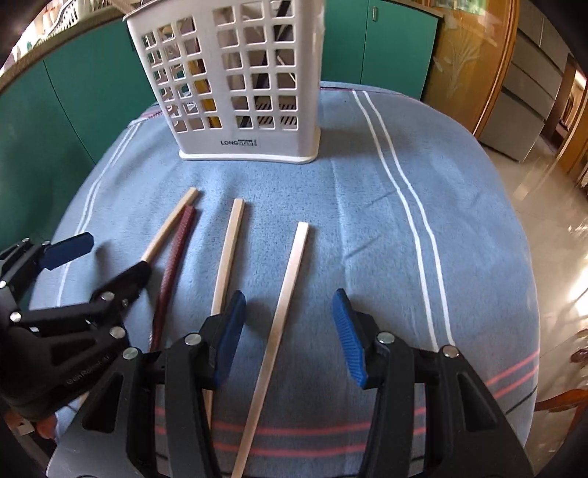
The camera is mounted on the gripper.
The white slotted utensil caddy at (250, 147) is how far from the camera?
~0.181 metres.
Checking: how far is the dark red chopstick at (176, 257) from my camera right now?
~0.142 metres.
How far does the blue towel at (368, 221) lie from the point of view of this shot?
~0.154 metres.
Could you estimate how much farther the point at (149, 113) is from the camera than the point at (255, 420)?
~0.173 metres.
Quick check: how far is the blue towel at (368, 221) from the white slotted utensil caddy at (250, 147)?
~0.114 metres.
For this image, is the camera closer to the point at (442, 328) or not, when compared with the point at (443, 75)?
Yep.
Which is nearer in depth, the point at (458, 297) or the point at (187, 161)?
The point at (458, 297).
